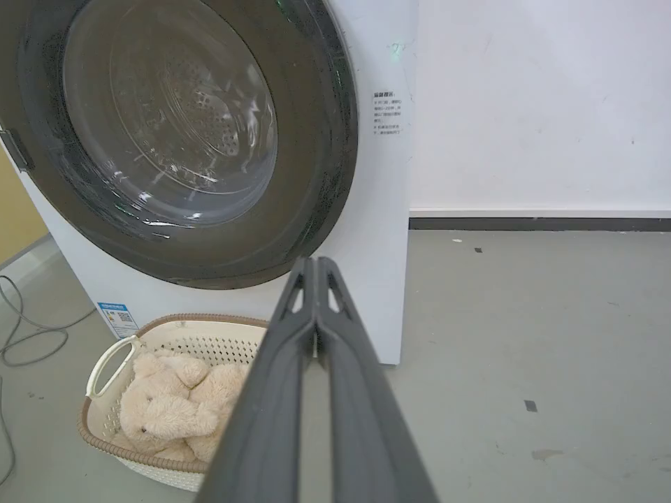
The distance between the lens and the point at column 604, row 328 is 71.7 cm.
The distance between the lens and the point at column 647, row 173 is 89.9 cm.
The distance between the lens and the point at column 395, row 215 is 46.1 cm.
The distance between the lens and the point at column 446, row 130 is 88.1 cm.
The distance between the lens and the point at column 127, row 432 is 46.5 cm.
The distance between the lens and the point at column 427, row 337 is 73.0 cm.
